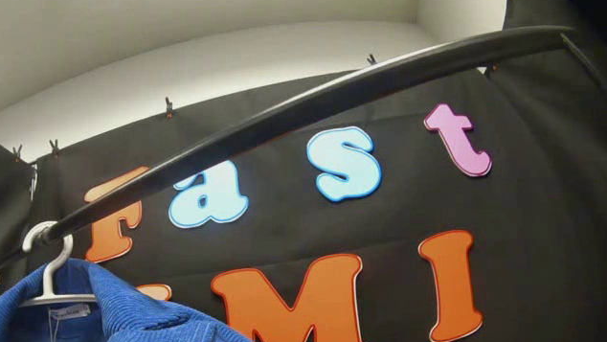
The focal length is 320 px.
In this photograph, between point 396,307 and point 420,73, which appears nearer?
point 420,73

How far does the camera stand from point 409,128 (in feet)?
3.165

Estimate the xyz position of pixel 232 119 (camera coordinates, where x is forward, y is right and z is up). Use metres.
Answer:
(1.013, -0.230, 0.201)

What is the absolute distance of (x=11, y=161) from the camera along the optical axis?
2.441ft

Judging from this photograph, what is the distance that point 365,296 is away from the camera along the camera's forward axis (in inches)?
26.87

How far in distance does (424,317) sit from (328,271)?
293mm

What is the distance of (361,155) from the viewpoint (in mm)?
895

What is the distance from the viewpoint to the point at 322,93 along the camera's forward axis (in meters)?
0.170

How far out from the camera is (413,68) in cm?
16.1

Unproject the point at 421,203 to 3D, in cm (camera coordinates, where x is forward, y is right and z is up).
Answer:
(81.8, 33.7, -8.3)

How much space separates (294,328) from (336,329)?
0.335 ft

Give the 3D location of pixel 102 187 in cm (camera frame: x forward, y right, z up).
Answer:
(82.1, -62.6, -4.2)

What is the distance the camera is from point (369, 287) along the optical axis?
0.694 metres

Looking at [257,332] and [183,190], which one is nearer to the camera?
[257,332]

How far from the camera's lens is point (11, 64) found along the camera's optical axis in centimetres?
126.1

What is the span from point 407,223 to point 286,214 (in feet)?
1.073

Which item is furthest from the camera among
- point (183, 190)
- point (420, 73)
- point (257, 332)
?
point (183, 190)

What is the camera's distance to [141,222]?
770 millimetres

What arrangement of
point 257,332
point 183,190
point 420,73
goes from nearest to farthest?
point 420,73
point 257,332
point 183,190

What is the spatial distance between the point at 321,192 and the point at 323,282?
0.265 metres

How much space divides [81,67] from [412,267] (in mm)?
2247

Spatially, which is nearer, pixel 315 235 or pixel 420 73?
pixel 420 73

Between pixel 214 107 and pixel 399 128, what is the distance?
637mm
